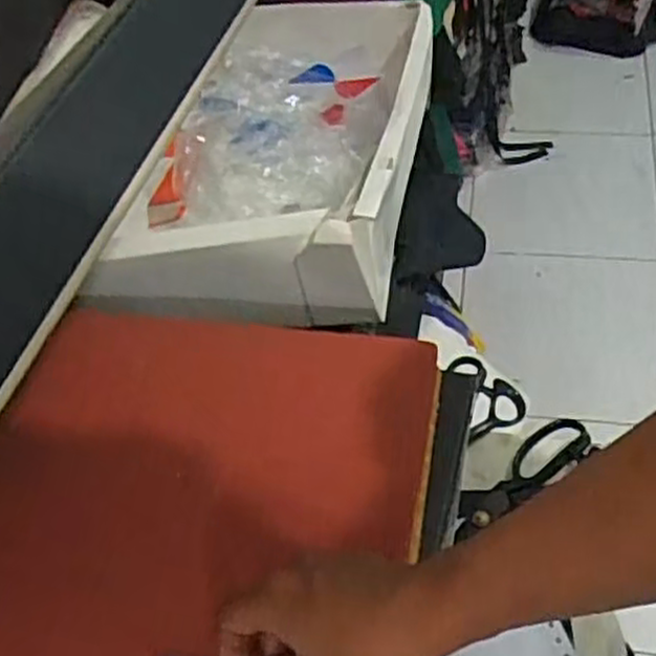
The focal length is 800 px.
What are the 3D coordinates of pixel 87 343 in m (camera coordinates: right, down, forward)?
(-0.180, 0.012, 0.608)

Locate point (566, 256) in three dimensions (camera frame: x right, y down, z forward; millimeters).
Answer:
(488, -144, 1619)

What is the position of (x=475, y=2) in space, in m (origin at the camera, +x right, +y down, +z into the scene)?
(0.258, -0.564, 1.410)

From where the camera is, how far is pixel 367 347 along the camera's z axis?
607mm

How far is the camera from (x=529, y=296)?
1537 millimetres

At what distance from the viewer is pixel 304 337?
2.027 feet

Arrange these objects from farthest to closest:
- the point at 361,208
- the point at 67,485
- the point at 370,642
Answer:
the point at 361,208 → the point at 67,485 → the point at 370,642

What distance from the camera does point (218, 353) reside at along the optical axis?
61.5 centimetres

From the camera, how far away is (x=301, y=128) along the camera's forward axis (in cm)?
83.2

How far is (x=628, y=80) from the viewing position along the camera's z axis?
6.206ft

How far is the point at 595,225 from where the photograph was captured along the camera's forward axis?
1.68 meters

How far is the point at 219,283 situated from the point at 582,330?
3.198ft

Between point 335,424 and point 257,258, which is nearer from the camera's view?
point 335,424

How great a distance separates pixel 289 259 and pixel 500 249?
1.09 m

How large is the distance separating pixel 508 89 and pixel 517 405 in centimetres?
124.7

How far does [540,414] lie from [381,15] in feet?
2.59

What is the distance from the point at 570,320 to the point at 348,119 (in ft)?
2.59

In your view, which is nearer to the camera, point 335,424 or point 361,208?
point 335,424

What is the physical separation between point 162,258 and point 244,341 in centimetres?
12.4

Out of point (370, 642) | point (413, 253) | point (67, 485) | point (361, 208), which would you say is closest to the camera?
point (370, 642)

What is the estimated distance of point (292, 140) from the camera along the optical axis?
2.744 ft

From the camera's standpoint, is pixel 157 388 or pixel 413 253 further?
pixel 413 253

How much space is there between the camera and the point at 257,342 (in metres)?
0.62
